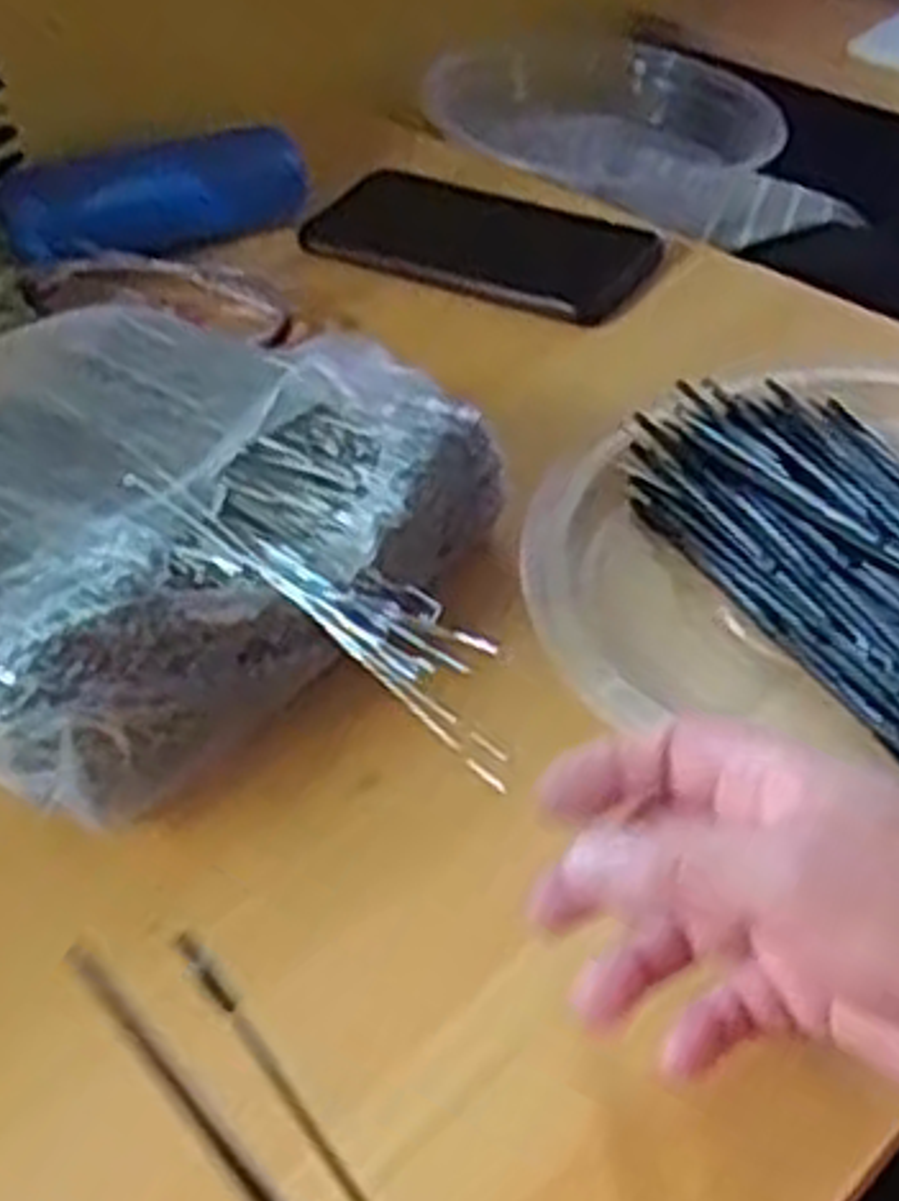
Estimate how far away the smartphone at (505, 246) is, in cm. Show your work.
Edge pixels: (318, 210), (643, 289)
Physical span across the view ≈ 16.0 cm
Apparent span = √((643 − 318)² + (289 − 210)²) = 334 px
Focal length ≈ 1540 px
Depth = focal length × physical span / apparent span = 1540 × 16.0 / 334 = 73.8 cm
